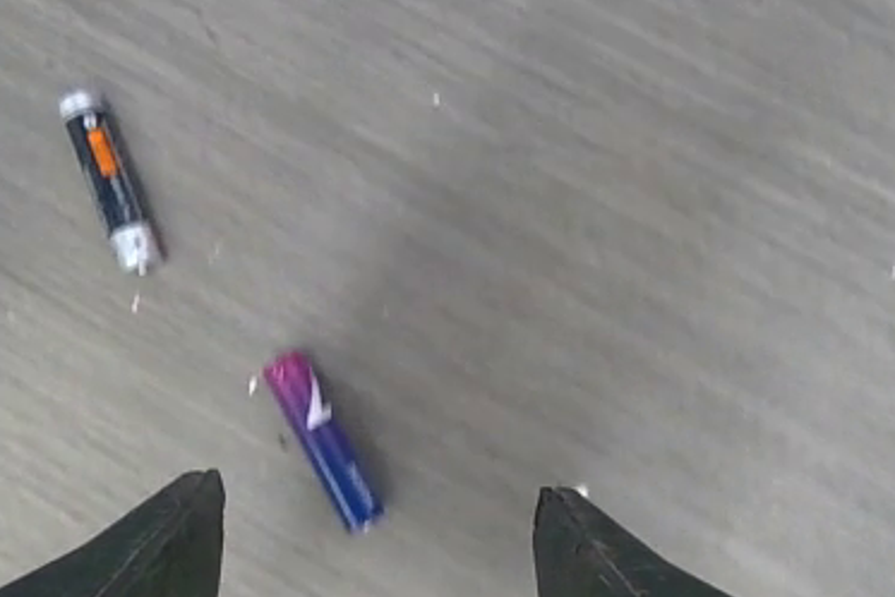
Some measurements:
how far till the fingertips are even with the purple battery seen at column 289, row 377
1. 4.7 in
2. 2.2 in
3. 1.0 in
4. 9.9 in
2.
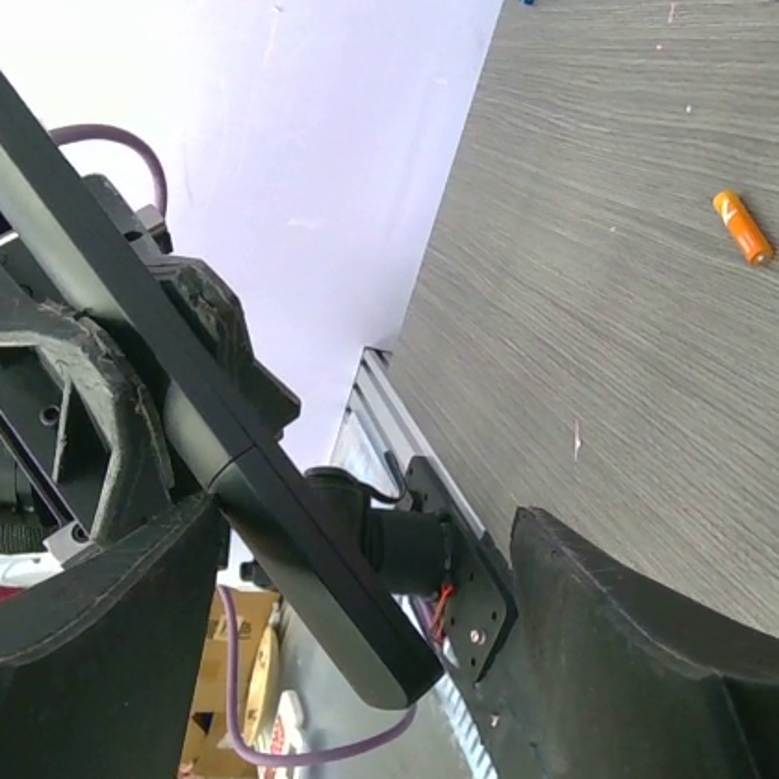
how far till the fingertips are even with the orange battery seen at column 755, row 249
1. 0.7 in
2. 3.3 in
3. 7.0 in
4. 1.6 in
3.
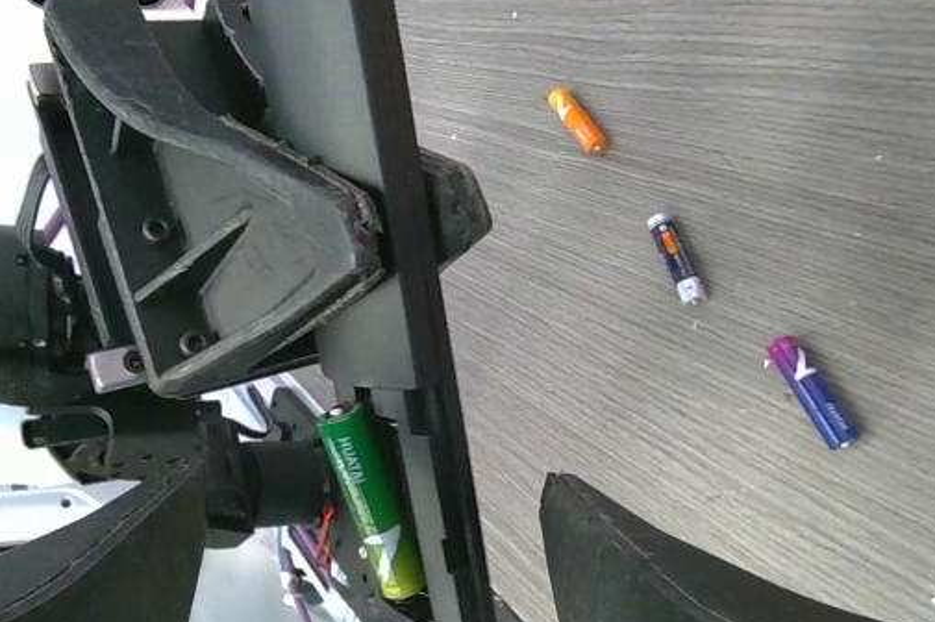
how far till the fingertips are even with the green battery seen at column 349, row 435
0.2 in.
